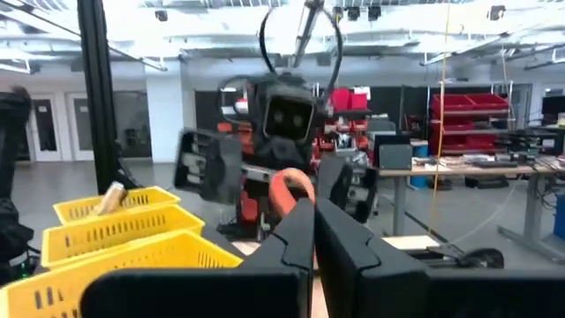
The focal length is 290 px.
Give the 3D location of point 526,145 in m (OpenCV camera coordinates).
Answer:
(2.231, -0.142, 2.579)

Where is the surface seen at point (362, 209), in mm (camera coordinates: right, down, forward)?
(75, 46, 269)

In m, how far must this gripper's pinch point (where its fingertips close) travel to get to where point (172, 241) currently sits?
0.251

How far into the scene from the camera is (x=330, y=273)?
8.0 cm

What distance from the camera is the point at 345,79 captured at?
15.490 feet

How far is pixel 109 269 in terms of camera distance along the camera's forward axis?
0.872 ft

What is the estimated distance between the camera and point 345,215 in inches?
3.37

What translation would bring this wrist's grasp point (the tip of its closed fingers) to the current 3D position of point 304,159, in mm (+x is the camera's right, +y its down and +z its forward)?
(9, -20, 162)

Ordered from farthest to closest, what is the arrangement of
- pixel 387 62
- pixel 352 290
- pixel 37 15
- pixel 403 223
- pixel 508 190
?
pixel 387 62 → pixel 508 190 → pixel 37 15 → pixel 403 223 → pixel 352 290

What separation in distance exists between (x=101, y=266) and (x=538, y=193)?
305.1 centimetres

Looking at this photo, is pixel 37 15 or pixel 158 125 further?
pixel 158 125

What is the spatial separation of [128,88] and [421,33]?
15.541 feet

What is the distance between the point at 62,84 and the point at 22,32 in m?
0.910

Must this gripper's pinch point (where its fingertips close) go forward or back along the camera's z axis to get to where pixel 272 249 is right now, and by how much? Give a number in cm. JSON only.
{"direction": "back", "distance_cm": 4.4}

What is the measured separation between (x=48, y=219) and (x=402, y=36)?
16.892 feet

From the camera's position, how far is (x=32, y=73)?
4.453 meters

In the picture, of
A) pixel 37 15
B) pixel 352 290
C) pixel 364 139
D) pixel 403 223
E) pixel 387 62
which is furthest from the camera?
pixel 387 62

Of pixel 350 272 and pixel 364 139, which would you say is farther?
pixel 364 139

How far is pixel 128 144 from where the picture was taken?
15.823ft

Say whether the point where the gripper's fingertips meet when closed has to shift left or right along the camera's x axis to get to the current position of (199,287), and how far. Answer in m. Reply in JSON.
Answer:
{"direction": "left", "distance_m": 0.021}

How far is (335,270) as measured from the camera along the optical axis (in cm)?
7.6

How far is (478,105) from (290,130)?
4.949 metres

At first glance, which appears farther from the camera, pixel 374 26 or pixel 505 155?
pixel 374 26

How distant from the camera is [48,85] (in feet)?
14.749

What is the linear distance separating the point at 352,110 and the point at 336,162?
200.1 cm

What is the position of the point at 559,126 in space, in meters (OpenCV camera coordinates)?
(3.912, -0.484, 3.992)

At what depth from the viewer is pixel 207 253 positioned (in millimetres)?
293
